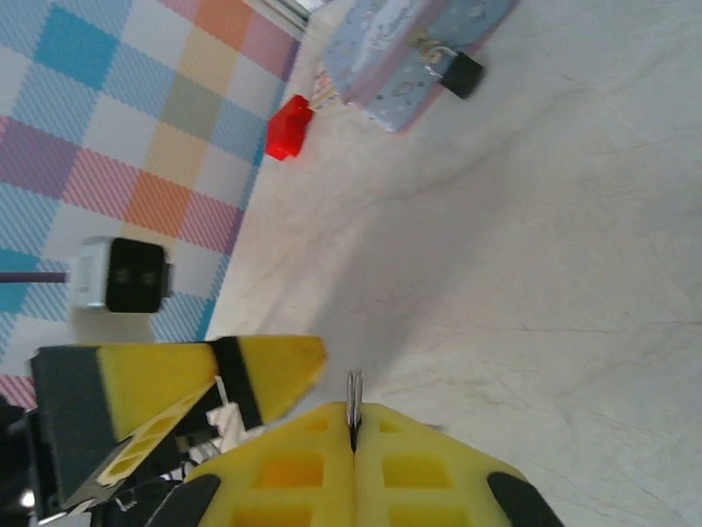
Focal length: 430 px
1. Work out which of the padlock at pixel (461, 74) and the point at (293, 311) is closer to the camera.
The padlock at pixel (461, 74).
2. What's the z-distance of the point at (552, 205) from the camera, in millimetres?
305 millimetres.
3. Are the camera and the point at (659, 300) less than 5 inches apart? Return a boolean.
False
